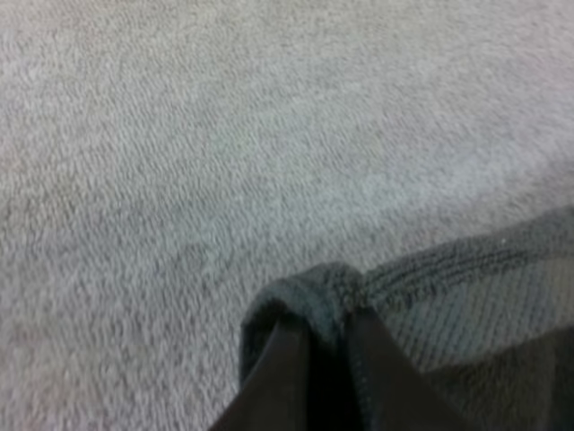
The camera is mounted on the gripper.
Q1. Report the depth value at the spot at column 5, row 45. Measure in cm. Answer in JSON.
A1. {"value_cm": 19.6}

